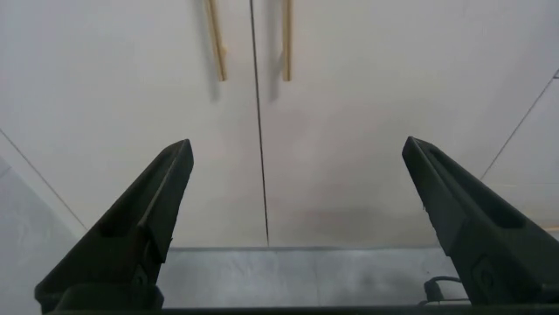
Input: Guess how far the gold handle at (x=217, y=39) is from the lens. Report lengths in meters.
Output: It's 0.320 m away.
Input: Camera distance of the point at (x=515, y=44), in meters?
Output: That's 0.351 m.
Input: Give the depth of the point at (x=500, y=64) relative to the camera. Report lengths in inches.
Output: That's 14.5 in.
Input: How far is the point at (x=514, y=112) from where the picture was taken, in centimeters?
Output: Approximately 42.8 cm.
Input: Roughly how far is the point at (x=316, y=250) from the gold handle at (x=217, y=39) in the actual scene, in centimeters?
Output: It's about 67.4 cm.
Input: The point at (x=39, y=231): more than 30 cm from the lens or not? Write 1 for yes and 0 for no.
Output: 1
